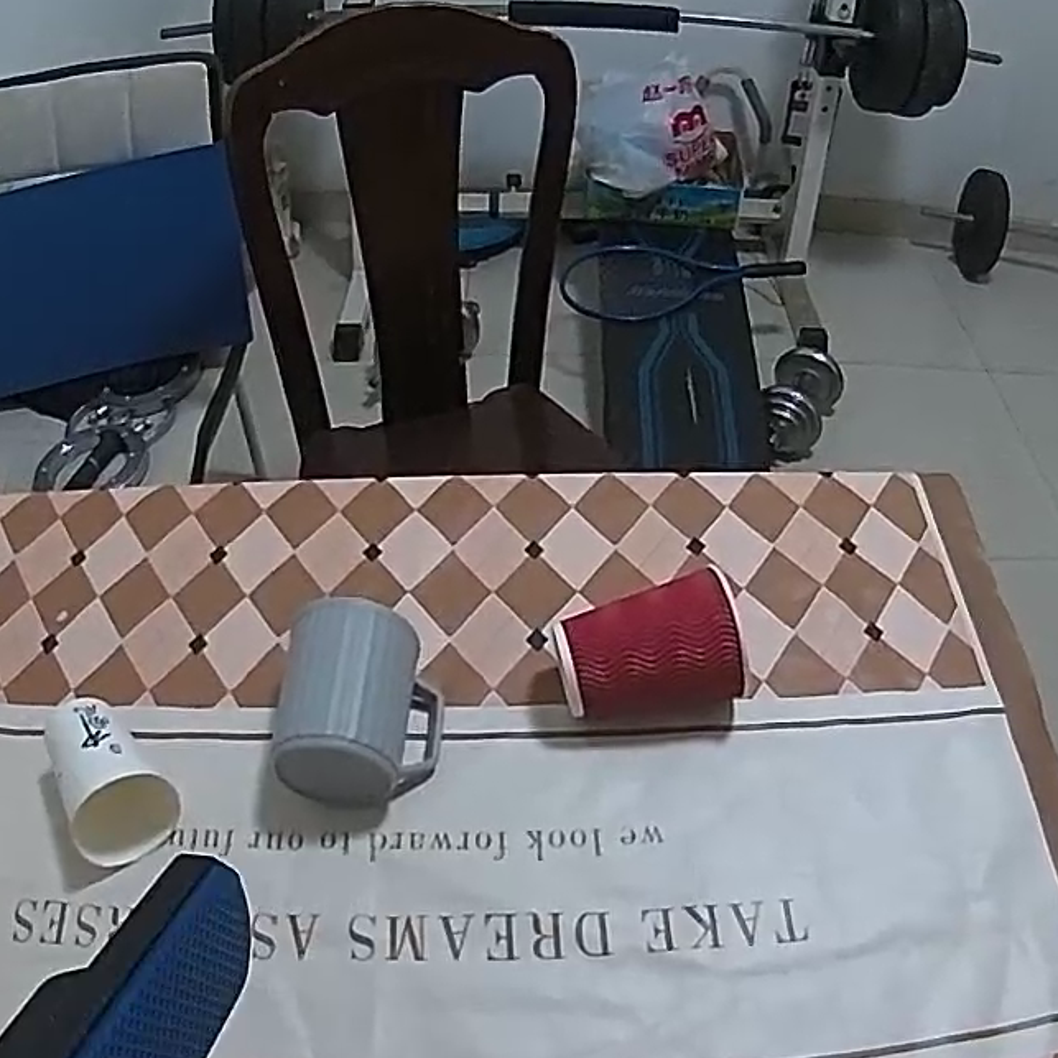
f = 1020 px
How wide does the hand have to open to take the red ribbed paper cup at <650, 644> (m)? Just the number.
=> 0.076
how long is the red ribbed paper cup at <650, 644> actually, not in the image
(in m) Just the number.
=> 0.109
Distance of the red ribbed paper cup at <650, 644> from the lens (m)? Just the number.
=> 0.611
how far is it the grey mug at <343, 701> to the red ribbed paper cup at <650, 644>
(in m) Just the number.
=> 0.185
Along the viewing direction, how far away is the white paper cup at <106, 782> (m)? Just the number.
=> 0.503
